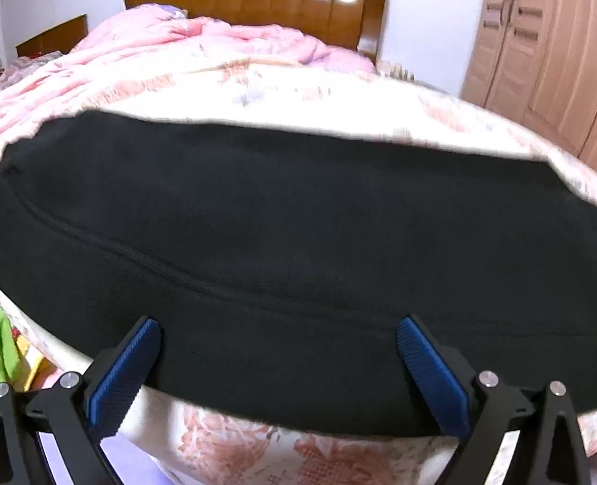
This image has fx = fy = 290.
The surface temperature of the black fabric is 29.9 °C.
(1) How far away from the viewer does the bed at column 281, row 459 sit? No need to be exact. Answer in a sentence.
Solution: It's 9 centimeters away.
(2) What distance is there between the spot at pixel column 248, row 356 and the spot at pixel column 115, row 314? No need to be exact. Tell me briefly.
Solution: Around 6 centimeters, point to point.
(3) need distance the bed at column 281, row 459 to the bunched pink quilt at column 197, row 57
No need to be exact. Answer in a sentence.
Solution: It's about 58 centimeters.
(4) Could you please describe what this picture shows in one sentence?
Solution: A gripper with blue-padded fingers is in front of a black piece of clothing or fabric laid out on a bed with a floral sheet, with pink bedding and wooden furniture behind it.
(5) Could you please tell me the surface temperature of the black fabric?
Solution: The surface temperature of the black fabric is 29.9 °C.
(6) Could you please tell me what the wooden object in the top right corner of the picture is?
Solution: A wooden wardrobe or cabinet
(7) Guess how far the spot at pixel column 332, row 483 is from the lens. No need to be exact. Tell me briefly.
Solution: Depth: 9 centimeters.
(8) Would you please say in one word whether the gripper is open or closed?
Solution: Open
